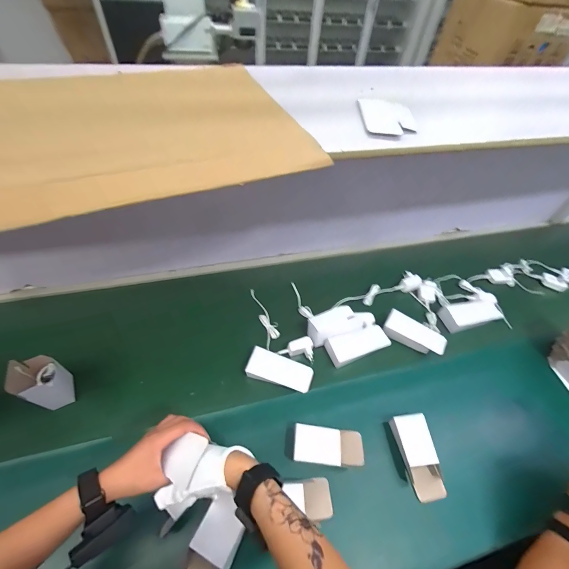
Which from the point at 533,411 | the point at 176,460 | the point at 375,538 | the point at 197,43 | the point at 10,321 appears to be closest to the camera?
the point at 176,460

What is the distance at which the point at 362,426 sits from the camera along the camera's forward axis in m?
0.634

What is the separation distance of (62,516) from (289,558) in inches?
11.06

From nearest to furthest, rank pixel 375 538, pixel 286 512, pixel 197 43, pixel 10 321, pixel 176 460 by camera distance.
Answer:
pixel 286 512 → pixel 176 460 → pixel 375 538 → pixel 10 321 → pixel 197 43

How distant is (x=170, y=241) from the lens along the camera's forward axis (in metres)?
0.756

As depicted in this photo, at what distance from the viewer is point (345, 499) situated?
0.563 m

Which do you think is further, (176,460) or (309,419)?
(309,419)

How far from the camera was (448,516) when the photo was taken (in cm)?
53.9

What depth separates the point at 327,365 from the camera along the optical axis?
726mm

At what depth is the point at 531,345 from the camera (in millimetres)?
780

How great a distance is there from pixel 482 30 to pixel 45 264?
2.237 meters

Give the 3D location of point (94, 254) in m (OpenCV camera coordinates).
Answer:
(-0.497, -0.079, 0.758)

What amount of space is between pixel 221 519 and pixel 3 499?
1.308 feet

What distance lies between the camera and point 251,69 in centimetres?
65.0

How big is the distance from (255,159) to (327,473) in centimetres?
61.7

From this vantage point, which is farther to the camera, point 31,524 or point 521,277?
point 521,277

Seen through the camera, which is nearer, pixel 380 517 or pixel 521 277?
pixel 380 517

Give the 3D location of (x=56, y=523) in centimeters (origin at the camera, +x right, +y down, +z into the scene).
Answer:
(-27.2, 28.5, 34.6)

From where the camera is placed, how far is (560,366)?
729 millimetres

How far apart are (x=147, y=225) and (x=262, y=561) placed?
689mm

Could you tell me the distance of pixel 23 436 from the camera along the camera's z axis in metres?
0.605

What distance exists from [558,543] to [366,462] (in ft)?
1.002

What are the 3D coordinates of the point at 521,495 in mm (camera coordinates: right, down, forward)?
(457, 406, 559)
